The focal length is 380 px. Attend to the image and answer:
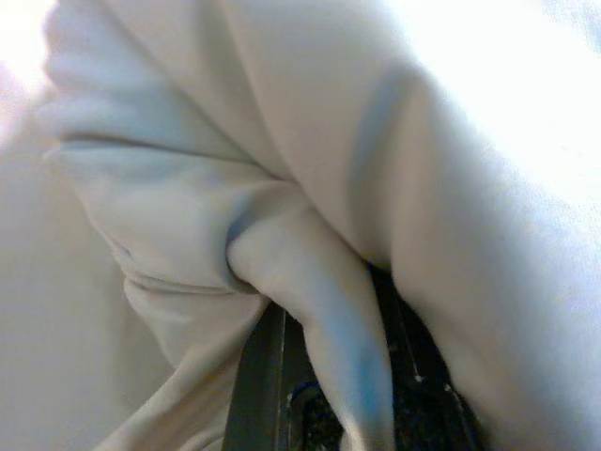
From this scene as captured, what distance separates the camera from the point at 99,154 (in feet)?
0.283

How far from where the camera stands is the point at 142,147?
0.278 ft

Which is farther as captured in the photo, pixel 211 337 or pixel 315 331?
pixel 211 337

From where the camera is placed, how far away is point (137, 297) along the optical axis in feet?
0.326

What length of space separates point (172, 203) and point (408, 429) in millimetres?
59

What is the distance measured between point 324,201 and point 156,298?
5.4 cm

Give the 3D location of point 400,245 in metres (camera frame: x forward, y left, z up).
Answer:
(0.064, -0.016, -0.003)

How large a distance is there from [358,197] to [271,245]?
0.017 meters

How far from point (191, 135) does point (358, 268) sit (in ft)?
0.150

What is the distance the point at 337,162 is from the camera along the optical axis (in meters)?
0.063

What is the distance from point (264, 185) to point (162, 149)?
0.026 meters

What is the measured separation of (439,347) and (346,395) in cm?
1.8

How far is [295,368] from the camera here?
60mm

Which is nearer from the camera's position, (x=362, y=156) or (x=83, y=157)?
(x=362, y=156)

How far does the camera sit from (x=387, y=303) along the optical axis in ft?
0.216

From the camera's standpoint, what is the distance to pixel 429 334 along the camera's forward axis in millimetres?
64

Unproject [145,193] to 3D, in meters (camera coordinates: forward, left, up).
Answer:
(0.083, 0.034, 0.008)

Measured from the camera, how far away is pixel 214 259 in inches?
2.88

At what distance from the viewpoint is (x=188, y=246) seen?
76mm

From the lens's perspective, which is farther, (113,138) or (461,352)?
(113,138)

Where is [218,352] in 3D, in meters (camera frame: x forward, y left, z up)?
(0.085, 0.019, -0.028)
